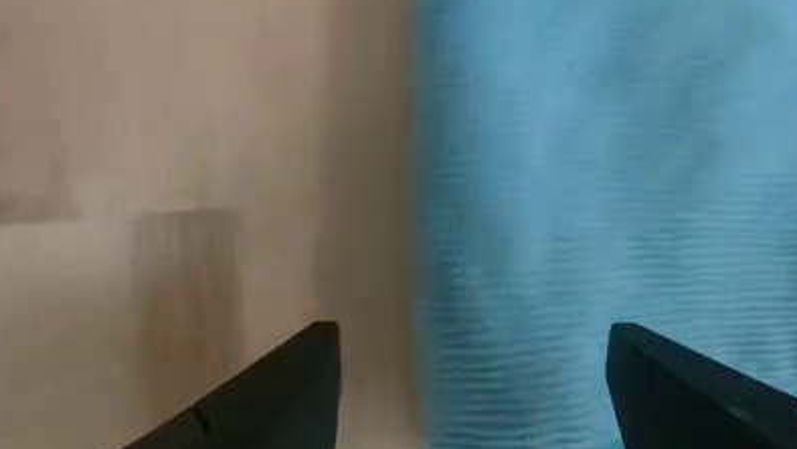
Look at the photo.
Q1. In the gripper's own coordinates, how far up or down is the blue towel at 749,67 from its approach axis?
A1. 4.0 centimeters up

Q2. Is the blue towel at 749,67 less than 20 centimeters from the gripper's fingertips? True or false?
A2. True

